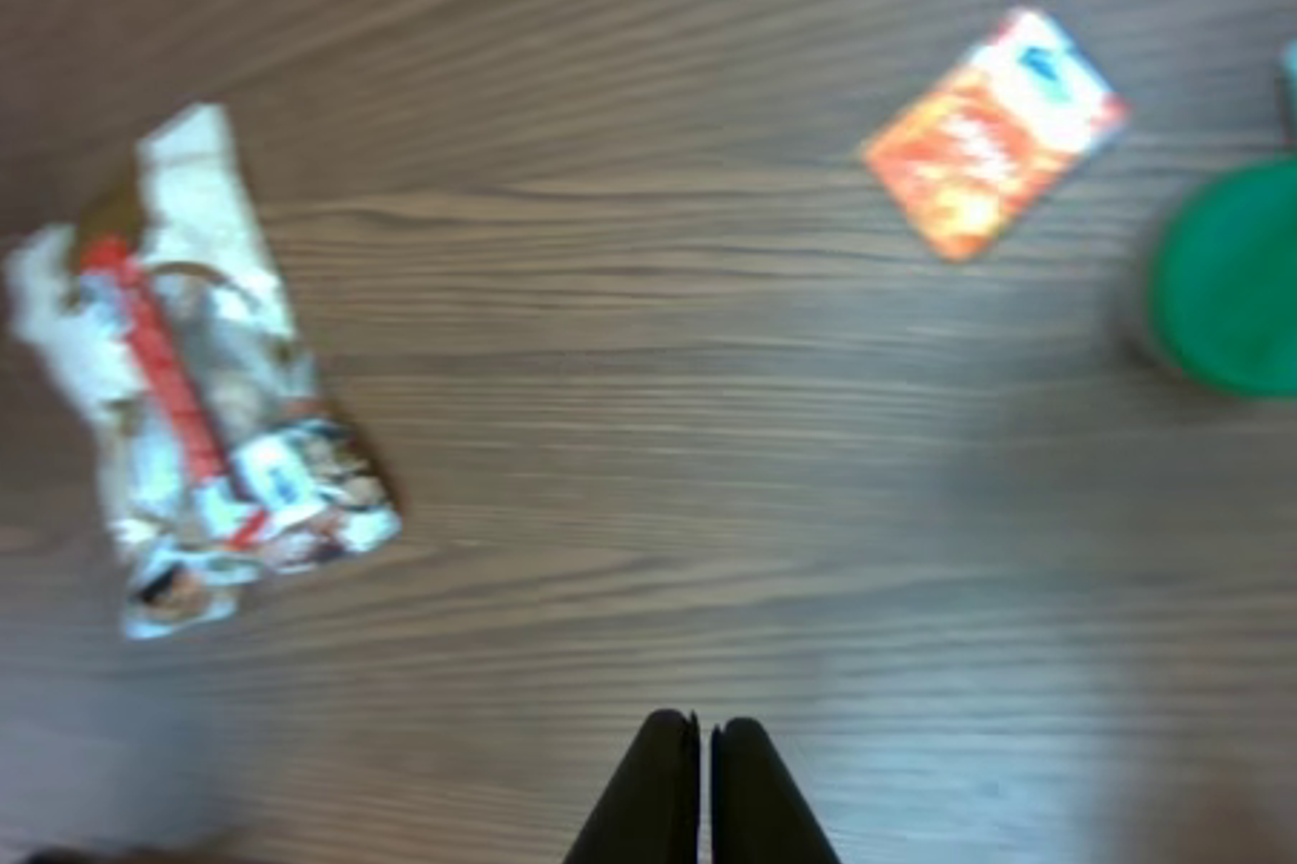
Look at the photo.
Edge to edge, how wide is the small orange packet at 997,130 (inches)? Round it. about 2 inches
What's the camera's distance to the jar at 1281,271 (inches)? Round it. about 10 inches
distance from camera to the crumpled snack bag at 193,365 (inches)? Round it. about 17 inches
